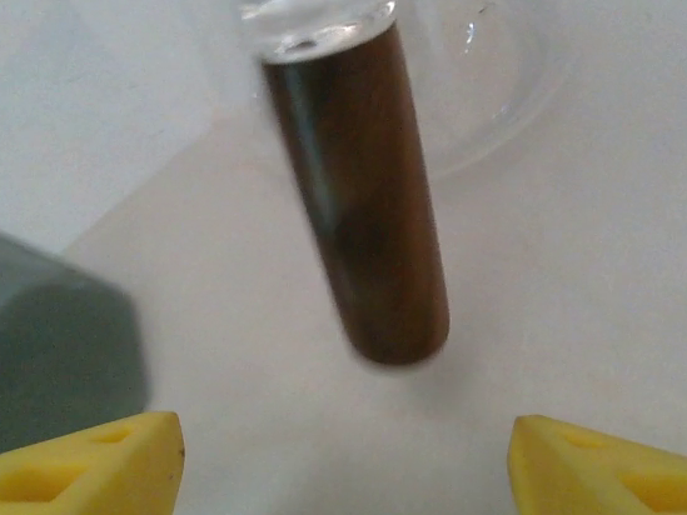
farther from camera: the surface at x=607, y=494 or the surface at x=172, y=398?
surface at x=172, y=398
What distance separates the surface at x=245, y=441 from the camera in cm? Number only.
13.6
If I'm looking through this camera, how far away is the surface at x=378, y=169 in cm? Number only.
7.3
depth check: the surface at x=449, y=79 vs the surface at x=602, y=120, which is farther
surface at x=449, y=79
